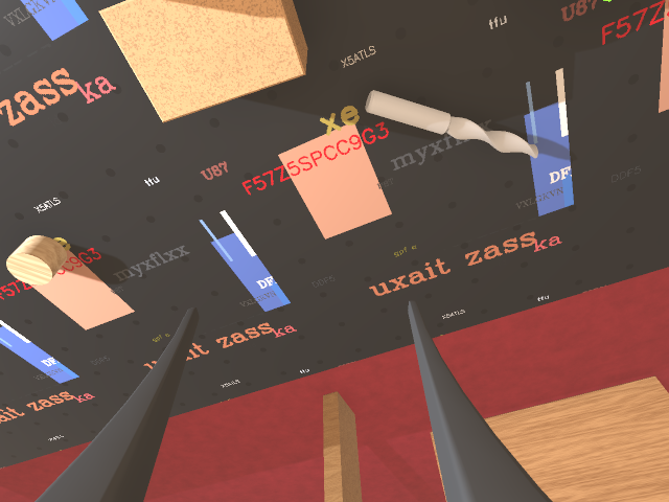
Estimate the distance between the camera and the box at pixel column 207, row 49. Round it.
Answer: Estimated at 7 inches.
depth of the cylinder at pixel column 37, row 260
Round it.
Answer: Roughly 11 inches.
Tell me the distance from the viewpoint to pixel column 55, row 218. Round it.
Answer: Roughly 11 inches.
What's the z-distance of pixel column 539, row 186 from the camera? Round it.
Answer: Maybe 11 inches.
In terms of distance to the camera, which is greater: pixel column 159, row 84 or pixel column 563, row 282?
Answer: I think pixel column 563, row 282.
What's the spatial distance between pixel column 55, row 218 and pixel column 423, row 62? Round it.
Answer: 10 inches
